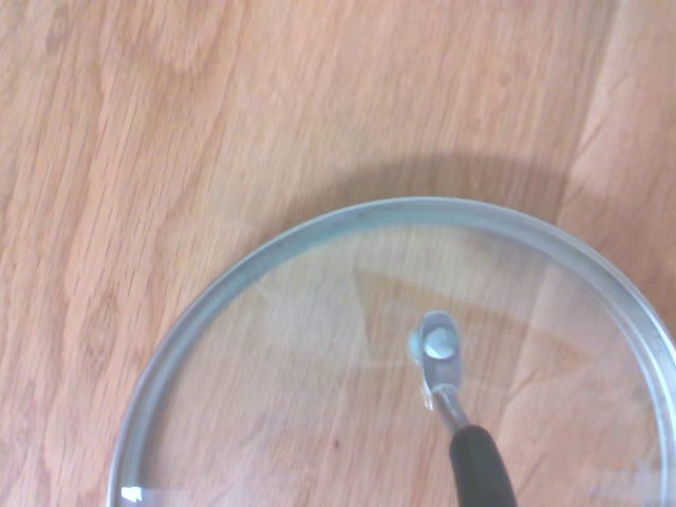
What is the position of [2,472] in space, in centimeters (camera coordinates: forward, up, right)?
(18.3, -6.2, -9.9)

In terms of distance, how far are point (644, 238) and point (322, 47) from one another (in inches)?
4.61

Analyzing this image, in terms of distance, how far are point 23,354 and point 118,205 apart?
1.98 inches

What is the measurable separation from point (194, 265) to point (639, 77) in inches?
5.88

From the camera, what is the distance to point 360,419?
0.201 metres

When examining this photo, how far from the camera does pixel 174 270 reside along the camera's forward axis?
187 mm

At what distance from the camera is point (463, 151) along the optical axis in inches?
7.67

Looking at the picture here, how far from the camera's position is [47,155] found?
0.181 meters

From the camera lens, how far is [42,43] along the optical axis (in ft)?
0.588

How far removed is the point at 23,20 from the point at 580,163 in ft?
0.553

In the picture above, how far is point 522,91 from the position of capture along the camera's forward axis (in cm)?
19.6

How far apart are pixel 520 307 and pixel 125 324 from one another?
0.397 feet

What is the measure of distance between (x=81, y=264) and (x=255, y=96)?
0.230 feet

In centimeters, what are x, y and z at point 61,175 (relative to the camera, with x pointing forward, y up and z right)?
(18.2, 2.3, -8.1)

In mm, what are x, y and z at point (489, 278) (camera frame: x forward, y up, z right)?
(199, -7, 45)

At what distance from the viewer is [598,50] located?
7.80 inches

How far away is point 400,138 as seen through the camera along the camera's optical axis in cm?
19.3

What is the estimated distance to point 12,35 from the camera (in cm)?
17.8
